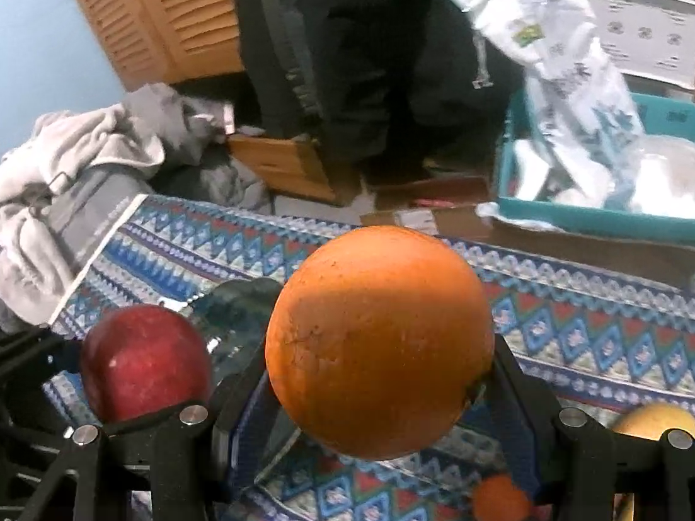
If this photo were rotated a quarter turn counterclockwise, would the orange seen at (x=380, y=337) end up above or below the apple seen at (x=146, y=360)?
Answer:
above
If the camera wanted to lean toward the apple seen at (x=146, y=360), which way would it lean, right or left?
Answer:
left
